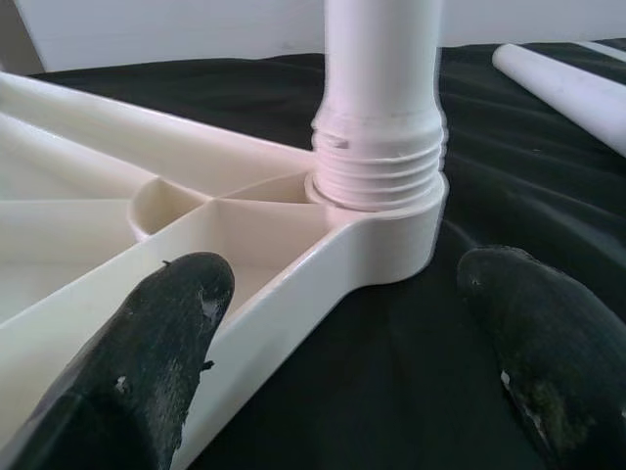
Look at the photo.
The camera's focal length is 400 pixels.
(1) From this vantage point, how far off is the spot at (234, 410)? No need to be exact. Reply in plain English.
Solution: It's 5 inches away.
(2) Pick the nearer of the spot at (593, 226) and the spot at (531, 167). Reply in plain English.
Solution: The spot at (593, 226) is nearer the lens.
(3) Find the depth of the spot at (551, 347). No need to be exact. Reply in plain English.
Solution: Around 3 inches.
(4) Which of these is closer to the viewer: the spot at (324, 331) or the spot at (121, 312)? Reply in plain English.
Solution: That would be the spot at (121, 312).
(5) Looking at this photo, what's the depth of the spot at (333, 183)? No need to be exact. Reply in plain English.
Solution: 6 inches from the camera.
